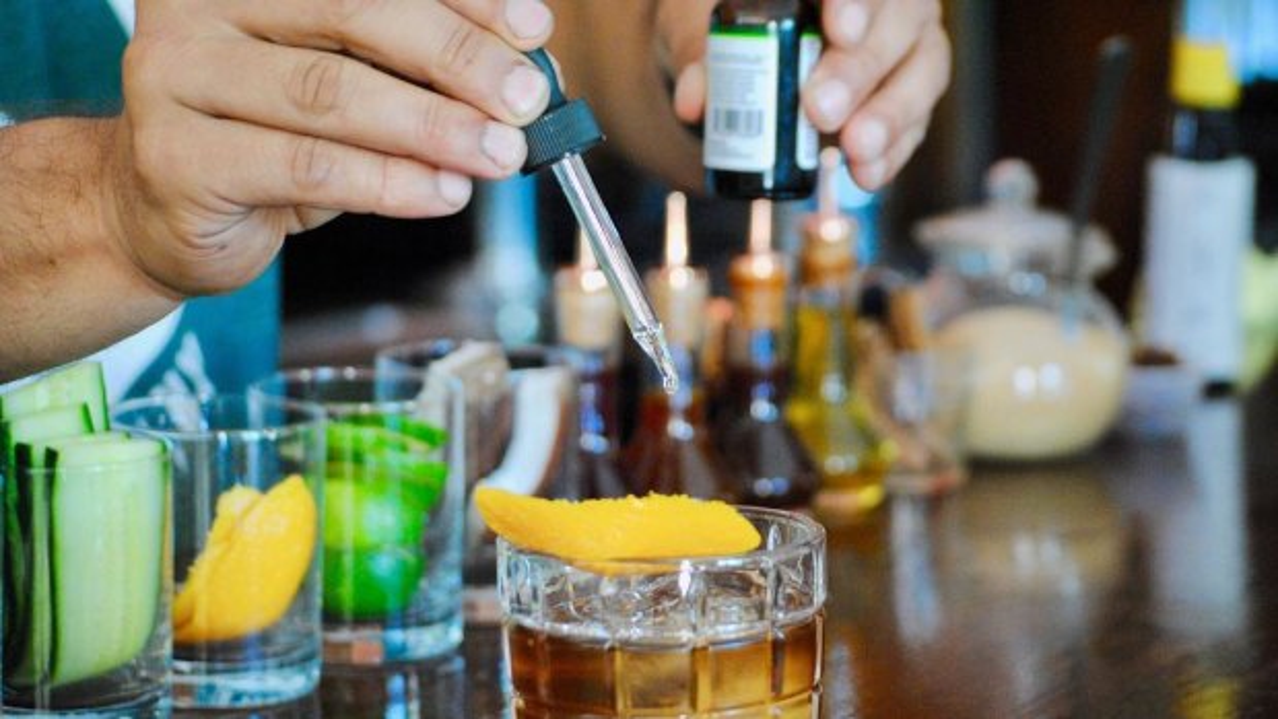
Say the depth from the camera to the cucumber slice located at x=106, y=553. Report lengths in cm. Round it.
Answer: 92 cm from the camera.
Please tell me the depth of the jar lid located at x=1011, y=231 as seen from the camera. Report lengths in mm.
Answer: 1482 mm from the camera.
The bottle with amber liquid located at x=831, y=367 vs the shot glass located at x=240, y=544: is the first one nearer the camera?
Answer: Nope.
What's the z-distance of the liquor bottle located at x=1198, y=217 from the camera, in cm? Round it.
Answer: It's roughly 156 cm from the lens.
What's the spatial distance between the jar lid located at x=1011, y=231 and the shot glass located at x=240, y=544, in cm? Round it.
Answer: roughly 61 cm
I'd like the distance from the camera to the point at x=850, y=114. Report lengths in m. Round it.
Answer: Depth: 1.09 m.
